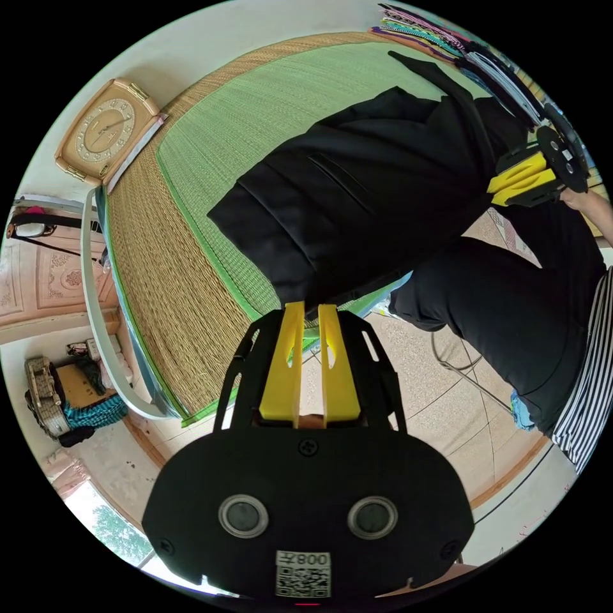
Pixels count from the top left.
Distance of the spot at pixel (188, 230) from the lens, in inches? 10.0 inches
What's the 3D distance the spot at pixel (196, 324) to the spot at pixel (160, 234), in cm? 20.8 centimeters
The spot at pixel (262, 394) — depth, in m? 0.068 meters
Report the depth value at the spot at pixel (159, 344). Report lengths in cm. 27.8 centimeters
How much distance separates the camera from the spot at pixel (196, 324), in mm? 260 millimeters
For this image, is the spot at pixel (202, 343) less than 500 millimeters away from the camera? yep
